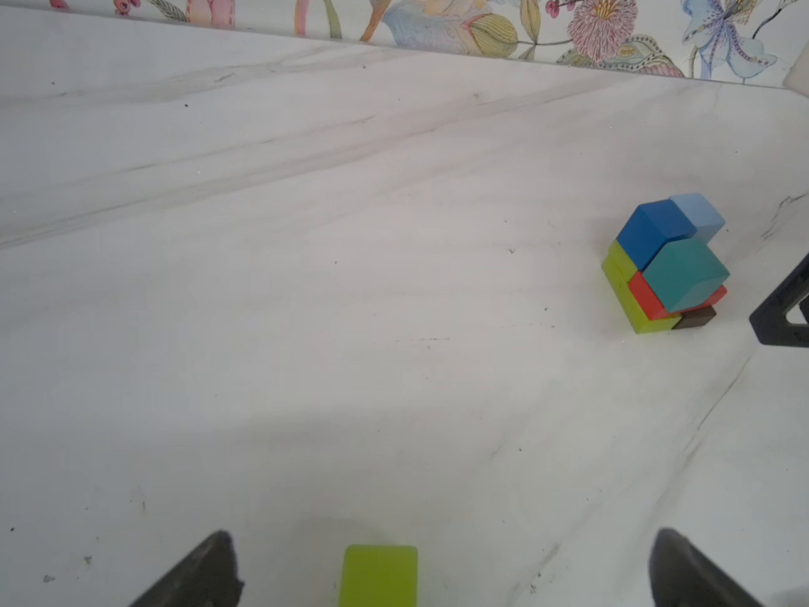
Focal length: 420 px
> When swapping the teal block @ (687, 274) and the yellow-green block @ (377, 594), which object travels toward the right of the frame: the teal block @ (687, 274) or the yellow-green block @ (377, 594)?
The yellow-green block
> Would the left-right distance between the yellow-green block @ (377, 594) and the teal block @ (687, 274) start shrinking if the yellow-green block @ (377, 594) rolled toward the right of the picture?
Yes
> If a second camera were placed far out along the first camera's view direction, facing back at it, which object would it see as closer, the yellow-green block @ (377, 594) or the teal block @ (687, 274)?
The teal block
